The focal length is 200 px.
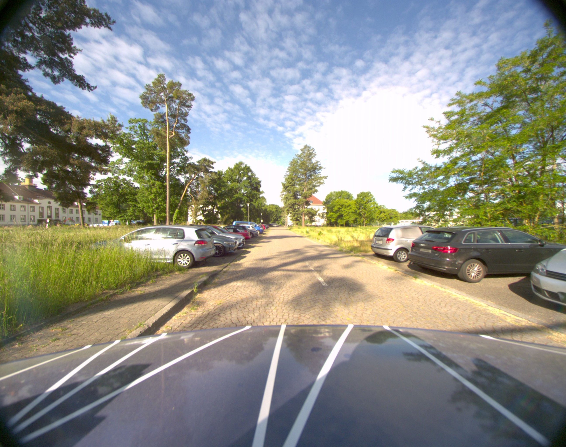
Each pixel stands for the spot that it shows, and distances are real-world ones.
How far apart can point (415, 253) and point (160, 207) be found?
188 feet

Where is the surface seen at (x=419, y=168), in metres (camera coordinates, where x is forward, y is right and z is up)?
(10.74, 7.29, 3.07)

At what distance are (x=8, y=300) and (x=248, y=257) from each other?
300 inches

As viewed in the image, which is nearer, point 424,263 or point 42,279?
point 42,279

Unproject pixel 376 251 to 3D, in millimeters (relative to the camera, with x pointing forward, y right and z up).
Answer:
(8495, 3941, -1093)

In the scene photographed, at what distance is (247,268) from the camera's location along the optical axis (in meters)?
7.48

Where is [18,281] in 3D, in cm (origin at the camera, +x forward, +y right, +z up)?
(314, -419, -89)

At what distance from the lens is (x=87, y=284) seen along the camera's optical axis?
3.95 metres

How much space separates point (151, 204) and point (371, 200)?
6066 cm

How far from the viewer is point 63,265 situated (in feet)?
13.0

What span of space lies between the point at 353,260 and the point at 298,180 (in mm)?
62443

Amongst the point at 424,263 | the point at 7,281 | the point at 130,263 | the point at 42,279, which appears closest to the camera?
the point at 7,281

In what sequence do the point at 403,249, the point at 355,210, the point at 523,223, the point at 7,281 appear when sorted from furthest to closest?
1. the point at 355,210
2. the point at 523,223
3. the point at 403,249
4. the point at 7,281

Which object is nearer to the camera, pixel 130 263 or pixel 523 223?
pixel 130 263

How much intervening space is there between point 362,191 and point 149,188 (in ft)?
189

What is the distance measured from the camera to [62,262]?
13.4ft

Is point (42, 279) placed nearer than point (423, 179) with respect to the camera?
Yes

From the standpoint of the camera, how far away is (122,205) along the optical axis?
66.1m

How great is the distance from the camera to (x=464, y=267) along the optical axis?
16.5ft

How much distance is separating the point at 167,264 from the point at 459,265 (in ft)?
27.4

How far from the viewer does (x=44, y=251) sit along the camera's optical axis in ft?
12.9

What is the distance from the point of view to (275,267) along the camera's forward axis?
7430mm

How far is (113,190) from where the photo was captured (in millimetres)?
62809
